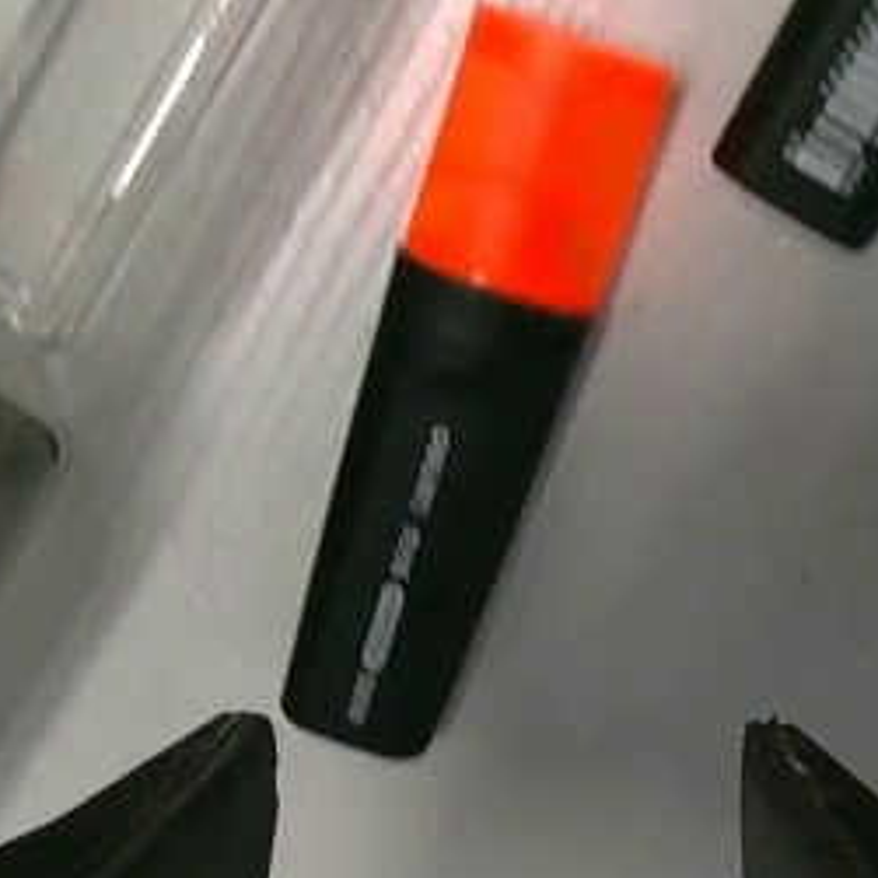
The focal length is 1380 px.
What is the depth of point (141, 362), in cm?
19.9
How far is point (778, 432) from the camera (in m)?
0.195
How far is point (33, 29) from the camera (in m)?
0.184
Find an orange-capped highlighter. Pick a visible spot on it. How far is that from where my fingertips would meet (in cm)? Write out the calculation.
Where the fingertips would meet: pixel (501, 752), depth ~ 14.9 cm
Orange-capped highlighter: pixel (550, 138), depth ~ 16.9 cm
Forward = object depth - fingertip depth = 16.9 - 14.9 = 2.0 cm
Right of the fingertips ~ 0.5 cm
Down from the fingertips ~ -7.3 cm
Distance = sqrt(forward**2 + right**2 + down**2) = sqrt(2.0**2 + 0.5**2 + (-7.3)**2) = 7.6 cm
